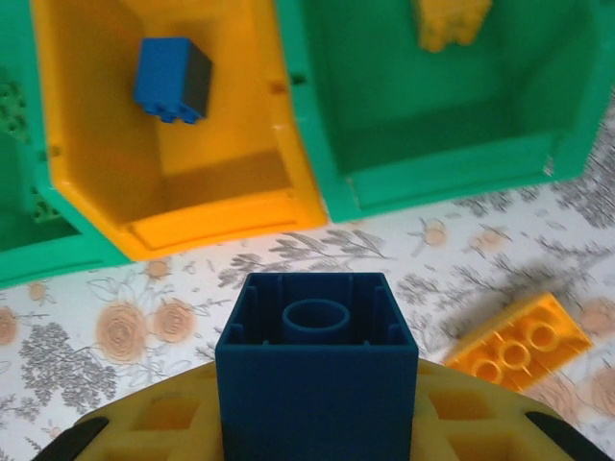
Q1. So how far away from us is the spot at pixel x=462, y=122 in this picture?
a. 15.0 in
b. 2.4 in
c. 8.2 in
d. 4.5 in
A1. c

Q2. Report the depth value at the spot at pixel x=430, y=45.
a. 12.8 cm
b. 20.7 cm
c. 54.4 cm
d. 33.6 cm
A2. b

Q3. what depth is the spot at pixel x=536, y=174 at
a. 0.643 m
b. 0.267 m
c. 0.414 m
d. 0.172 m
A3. d

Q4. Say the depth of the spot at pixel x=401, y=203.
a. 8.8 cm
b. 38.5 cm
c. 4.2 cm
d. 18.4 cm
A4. d

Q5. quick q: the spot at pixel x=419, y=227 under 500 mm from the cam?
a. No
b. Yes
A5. b

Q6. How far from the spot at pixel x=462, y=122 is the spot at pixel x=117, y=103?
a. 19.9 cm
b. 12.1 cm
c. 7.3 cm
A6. a

